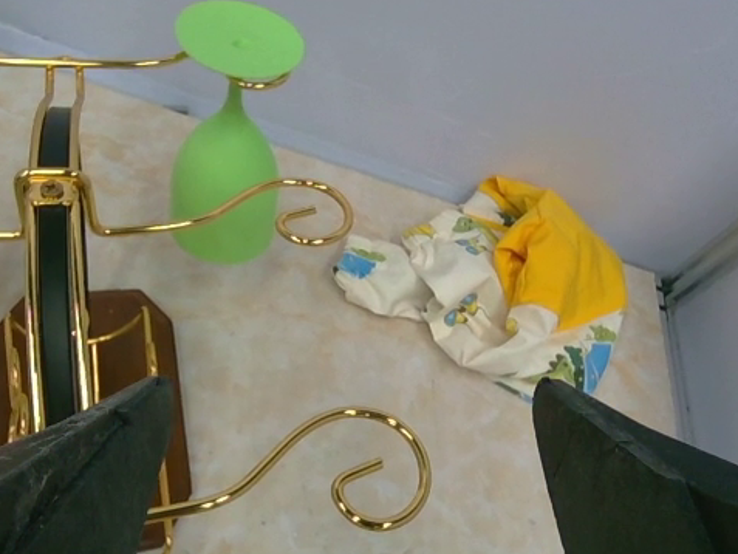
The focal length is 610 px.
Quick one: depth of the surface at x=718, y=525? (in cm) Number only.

7.3

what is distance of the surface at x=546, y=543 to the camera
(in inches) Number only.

20.3

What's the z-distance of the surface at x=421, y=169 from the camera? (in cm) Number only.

71.4

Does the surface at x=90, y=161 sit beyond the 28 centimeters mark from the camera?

Yes

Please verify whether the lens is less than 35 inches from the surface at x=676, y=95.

Yes

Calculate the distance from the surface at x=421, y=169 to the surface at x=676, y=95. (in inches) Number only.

10.7

